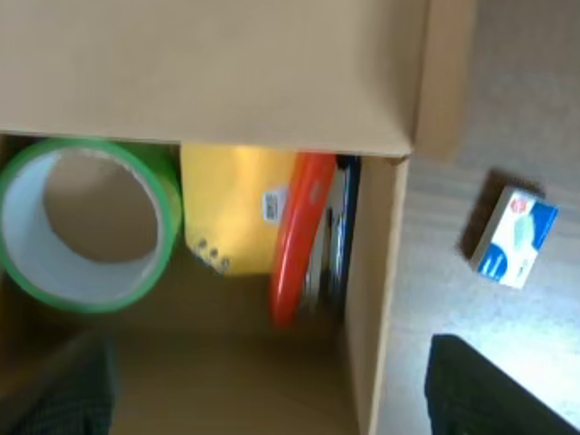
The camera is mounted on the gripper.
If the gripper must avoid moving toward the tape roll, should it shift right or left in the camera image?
right
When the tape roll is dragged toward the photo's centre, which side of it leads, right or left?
right
